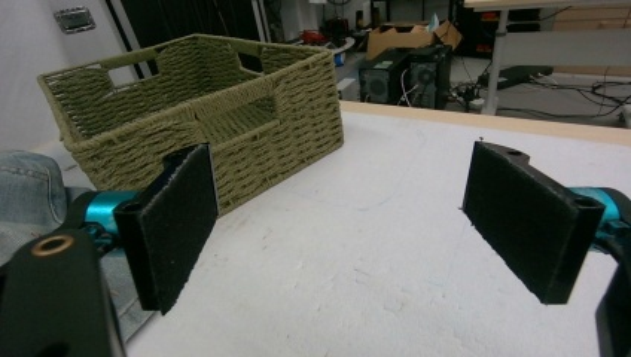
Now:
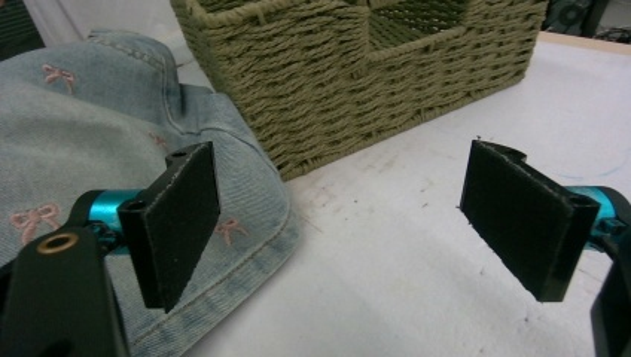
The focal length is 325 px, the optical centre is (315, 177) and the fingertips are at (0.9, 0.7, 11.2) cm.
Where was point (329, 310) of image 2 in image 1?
[188, 338]
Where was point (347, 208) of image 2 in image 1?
[208, 261]
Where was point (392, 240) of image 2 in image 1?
[238, 277]
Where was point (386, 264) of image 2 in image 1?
[231, 294]
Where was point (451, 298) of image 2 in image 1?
[273, 308]
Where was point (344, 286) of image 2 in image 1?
[201, 318]
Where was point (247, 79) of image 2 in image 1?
[112, 181]
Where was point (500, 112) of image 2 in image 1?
[326, 170]
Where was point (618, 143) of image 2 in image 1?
[392, 181]
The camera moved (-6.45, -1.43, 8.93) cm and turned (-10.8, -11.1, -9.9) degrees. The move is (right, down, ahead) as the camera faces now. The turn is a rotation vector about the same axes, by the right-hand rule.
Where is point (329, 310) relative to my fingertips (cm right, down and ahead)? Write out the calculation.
In image 1: (188, 338)
Lens distortion: small
Without the rotation = (188, 338) rotated by (10.8, 11.1, 9.9) degrees = (244, 245)
Parallax in x = 244 - 329 = -85 px
Pixels from centre = 244 - 315 = -71 px
Depth = (focal length * move right - pixels from centre * move ahead) / parallax = (325 * (-6.45) - (-71) * 8.93) / (-85) = (-2096.25 - (-634.03)) / (-85) = -1462.22 / (-85) = 17.2 cm
Right of the camera = (x - centre x) * depth / focal length = (329 - 315) * 17.2 / 325 = 0.7 cm
Down from the camera = (y - centre y) * depth / focal length = (310 - 177) * 17.2 / 325 = 7.0 cm
Offset = (right, down, depth) - fingertips = (0.7, 7.0, 17.2) - (0.9, 0.7, 11.2) = (-0.2, 6.3, 6.0) cm
Between the fingers? no
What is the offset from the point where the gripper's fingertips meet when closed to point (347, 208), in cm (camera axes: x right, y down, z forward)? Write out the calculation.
In image 1: (208, 261)
Lens distortion: small
Without the rotation = (208, 261) rotated by (10.8, 11.1, 9.9) degrees = (269, 183)
Parallax in x = 269 - 347 = -78 px
Pixels from centre = 269 - 315 = -46 px
Depth = (focal length * move right - pixels from centre * move ahead) / parallax = (325 * (-6.45) - (-46) * 8.93) / (-78) = (-2096.25 - (-410.78)) / (-78) = -1685.47 / (-78) = 21.6 cm
Right of the camera = (x - centre x) * depth / focal length = (347 - 315) * 21.6 / 325 = 2.1 cm
Down from the camera = (y - centre y) * depth / focal length = (208 - 177) * 21.6 / 325 = 2.1 cm
Offset = (right, down, depth) - fingertips = (2.1, 2.1, 21.6) - (0.9, 0.7, 11.2) = (1.2, 1.4, 10.4) cm
Between the fingers? no
